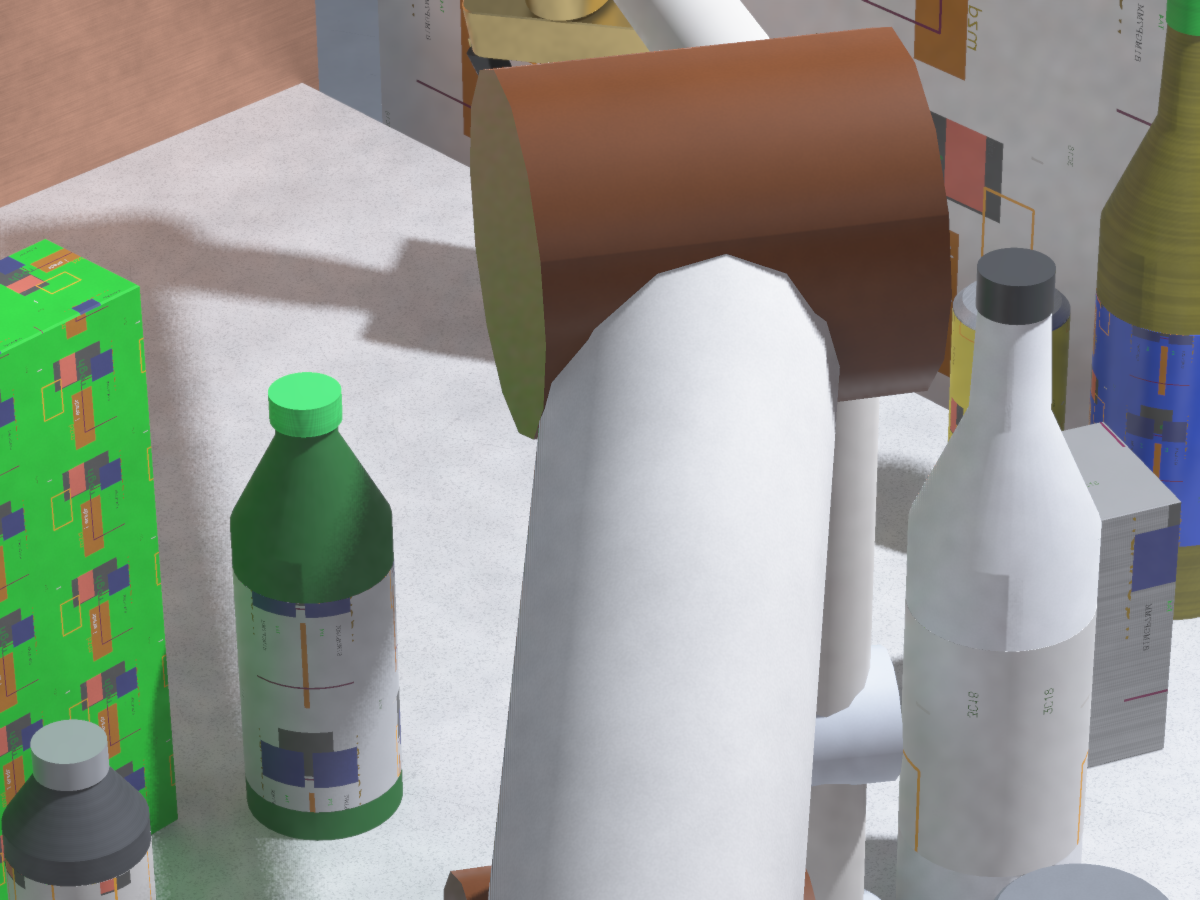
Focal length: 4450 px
Who's farther from the camera here, the point at (x=1026, y=118) or the point at (x=1061, y=683)?
a) the point at (x=1026, y=118)
b) the point at (x=1061, y=683)
a)
Of the point at (x=822, y=752) and the point at (x=925, y=441), which has the smaller depth?
a) the point at (x=822, y=752)
b) the point at (x=925, y=441)
a)
What's the camera depth reading for the bottle @ (x=76, y=823)?
a) 1.74 m
b) 0.95 m
a)
how far the point at (x=925, y=441) from the bottle @ (x=76, y=823)
a) 0.14 m
b) 1.18 m
c) 0.57 m
d) 0.28 m
c)
From where this photo was taken, how far away is the point at (x=1076, y=419)?
a) 3.59 m
b) 2.23 m
b)
Where along the depth axis is the point at (x=140, y=34), counting from the camera?
a) 4.60 m
b) 8.85 m
c) 1.24 m
d) 2.39 m
d)
From the point at (x=1061, y=683), how far is the point at (x=1076, y=419)?
a) 0.86 m
b) 0.49 m
c) 1.51 m
b)
If I'm looking through this camera, how far away is the point at (x=1163, y=97)?
a) 3.71 m
b) 7.15 m
c) 1.92 m
d) 1.00 m
c)
